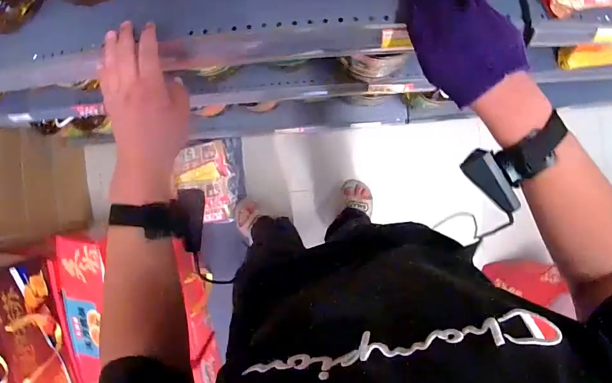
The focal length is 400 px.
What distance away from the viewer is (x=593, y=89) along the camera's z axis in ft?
3.618

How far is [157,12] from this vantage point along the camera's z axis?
0.434 meters

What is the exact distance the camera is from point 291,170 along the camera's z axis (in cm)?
137.4

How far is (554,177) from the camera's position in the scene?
307mm

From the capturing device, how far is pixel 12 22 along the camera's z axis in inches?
16.53
